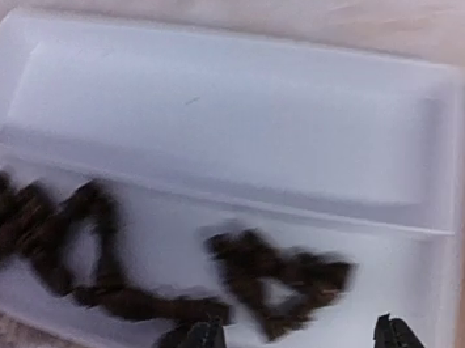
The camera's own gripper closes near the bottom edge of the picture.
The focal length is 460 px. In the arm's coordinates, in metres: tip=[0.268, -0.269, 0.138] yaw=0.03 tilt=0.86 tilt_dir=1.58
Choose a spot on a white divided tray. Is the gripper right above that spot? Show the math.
White divided tray: pixel (332, 149)
Going straight down, the gripper lands at: (292, 320)
Gap right in the image ≈ 0.022 m
Gap up in the image ≈ 0.086 m
Image right, in the arm's axes = (cos(yaw), sin(yaw)) = (cos(0.03), sin(0.03)) = (1.000, 0.030)
Image up, in the arm's axes = (-sin(yaw), cos(yaw)) = (-0.030, 1.000)
Move = gap right × image right + gap up × image up = 0.022 × (1.000, 0.030) + 0.086 × (-0.030, 1.000) = (0.019, 0.087) m
New position = tip + move = (0.268, -0.269) + (0.019, 0.087) = (0.287, -0.182) m
Length of the move = √(0.019² + 0.087²) = 0.089 m
Lined up (within 0.02 m)? 0.089 ≥ 0.02, so no
